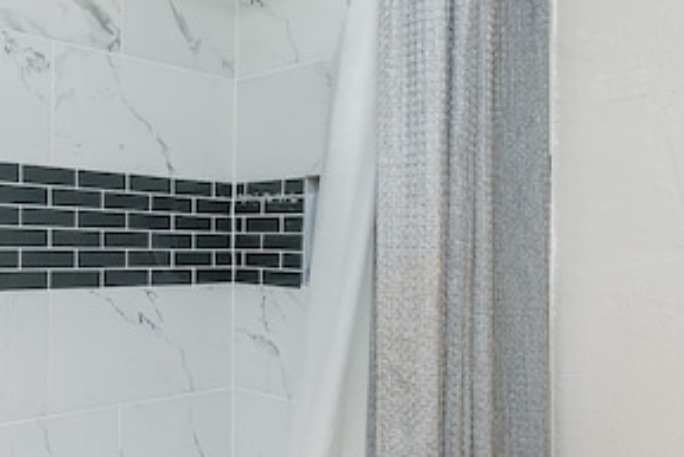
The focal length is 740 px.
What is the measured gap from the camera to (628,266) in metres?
1.32

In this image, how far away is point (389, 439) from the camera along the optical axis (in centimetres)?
102

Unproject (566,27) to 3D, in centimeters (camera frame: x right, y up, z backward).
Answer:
(40, 36, -140)

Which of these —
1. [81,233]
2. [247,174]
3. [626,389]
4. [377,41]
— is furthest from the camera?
[247,174]

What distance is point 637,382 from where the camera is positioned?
130 cm

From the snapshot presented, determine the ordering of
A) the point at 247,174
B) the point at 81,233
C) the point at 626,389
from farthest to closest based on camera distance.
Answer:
the point at 247,174 → the point at 81,233 → the point at 626,389

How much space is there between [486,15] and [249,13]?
35.5 inches

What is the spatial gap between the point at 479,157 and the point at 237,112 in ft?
3.05

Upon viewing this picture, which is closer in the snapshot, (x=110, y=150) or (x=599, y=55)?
(x=599, y=55)

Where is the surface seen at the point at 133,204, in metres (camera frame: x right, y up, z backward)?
(-0.49, 0.06, -1.68)

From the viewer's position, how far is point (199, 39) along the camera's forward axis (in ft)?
6.05

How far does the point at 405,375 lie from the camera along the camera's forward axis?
1.02m

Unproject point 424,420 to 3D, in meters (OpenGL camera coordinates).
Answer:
(0.11, -0.26, -1.00)

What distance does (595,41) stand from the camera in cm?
137

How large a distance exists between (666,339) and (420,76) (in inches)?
24.3

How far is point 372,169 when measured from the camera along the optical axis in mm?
1117

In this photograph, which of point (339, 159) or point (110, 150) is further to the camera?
point (110, 150)

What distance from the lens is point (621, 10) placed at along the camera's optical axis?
1.35 meters

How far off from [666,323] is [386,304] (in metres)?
0.52

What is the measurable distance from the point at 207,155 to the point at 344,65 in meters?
0.80

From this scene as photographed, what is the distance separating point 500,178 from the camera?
129cm

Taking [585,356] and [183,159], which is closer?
[585,356]

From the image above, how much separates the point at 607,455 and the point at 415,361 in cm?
51
